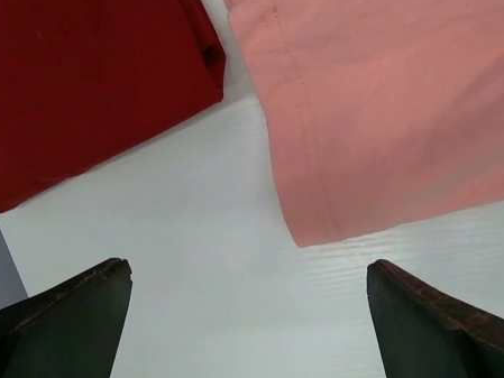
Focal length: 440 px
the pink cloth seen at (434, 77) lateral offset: 8.6 centimeters right
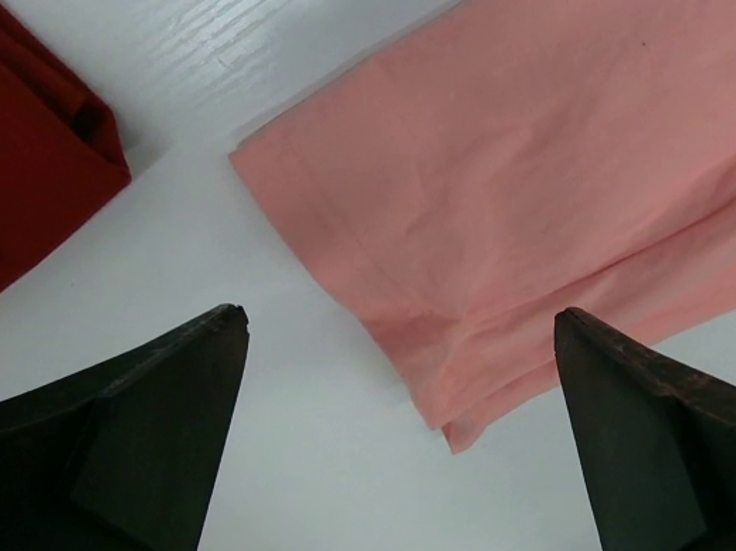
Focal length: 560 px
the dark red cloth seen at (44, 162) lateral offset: 12.0 centimeters left
